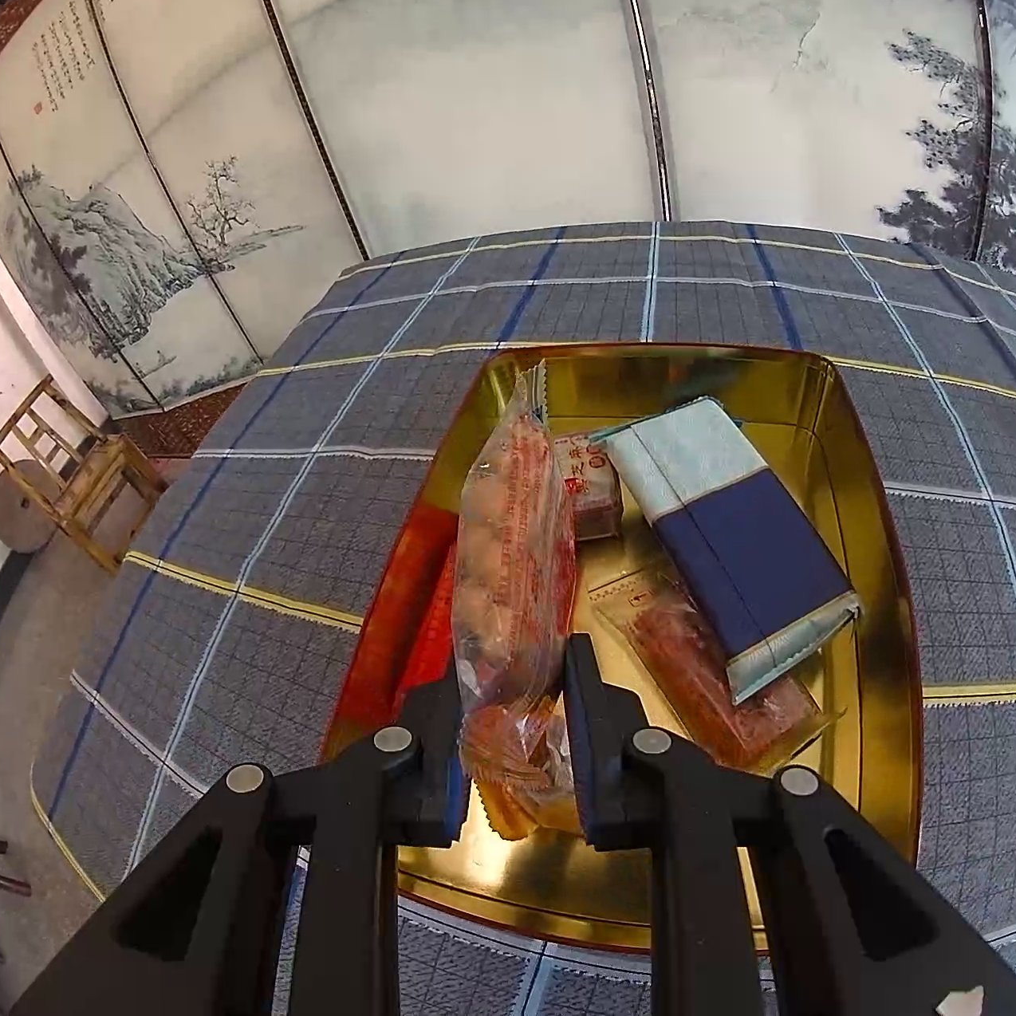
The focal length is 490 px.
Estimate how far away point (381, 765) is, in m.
0.068
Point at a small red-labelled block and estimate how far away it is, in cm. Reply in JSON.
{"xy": [593, 490], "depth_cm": 20.5}
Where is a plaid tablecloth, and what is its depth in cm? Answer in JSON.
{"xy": [210, 538], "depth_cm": 28.3}
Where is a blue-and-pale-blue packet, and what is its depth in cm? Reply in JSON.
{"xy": [737, 538], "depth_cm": 16.2}
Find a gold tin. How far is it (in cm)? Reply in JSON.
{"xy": [880, 538], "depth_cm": 14.2}
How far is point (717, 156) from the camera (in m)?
0.483
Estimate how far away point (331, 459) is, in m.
0.299
